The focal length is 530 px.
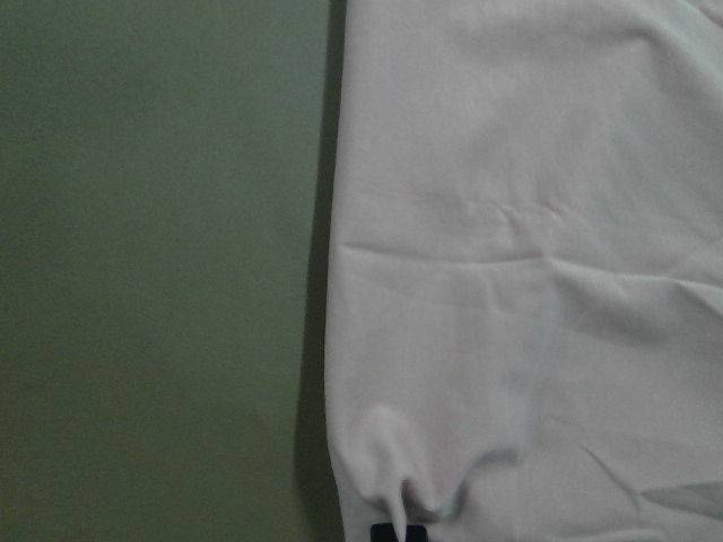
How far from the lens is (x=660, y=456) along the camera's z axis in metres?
0.185

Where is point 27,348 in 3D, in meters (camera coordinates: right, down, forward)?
(-0.098, 0.022, 0.153)

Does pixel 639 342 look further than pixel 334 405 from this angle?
Yes

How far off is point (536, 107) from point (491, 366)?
9.5 cm

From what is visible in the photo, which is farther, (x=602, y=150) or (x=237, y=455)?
(x=602, y=150)

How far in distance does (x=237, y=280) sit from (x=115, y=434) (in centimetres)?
5.7

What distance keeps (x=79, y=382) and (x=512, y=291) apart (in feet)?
0.458

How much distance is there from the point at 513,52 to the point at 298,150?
8.8cm

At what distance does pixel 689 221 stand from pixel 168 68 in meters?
0.196

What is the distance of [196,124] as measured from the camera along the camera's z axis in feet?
0.552

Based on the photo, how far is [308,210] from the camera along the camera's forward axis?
17.3 cm

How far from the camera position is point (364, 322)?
16.9cm

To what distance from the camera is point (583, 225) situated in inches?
7.47

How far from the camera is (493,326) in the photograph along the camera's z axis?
0.582 ft

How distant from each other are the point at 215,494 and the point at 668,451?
0.156 m

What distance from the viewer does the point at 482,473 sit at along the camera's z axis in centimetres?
16.4

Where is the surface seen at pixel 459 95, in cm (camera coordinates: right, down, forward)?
(3.4, -6.3, 18.6)

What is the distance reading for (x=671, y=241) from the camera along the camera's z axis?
0.650 ft

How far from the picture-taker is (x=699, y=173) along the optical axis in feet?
0.673

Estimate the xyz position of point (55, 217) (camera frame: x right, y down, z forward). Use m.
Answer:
(-0.092, -0.017, 0.158)

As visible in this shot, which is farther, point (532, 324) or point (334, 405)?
point (532, 324)
